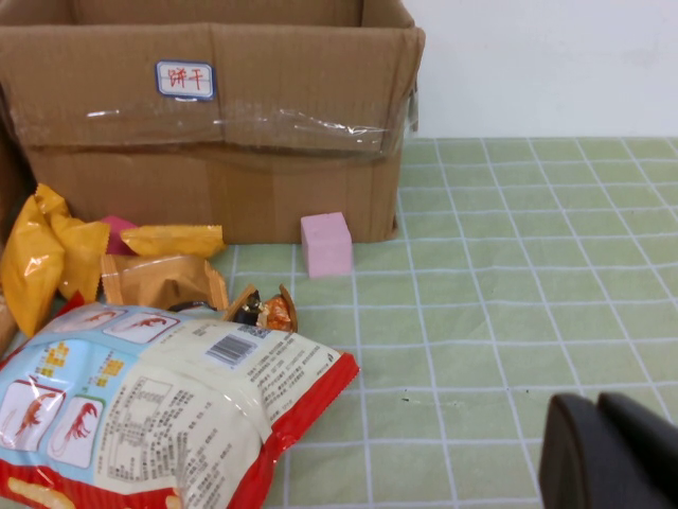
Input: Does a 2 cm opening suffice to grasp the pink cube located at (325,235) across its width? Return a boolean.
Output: false
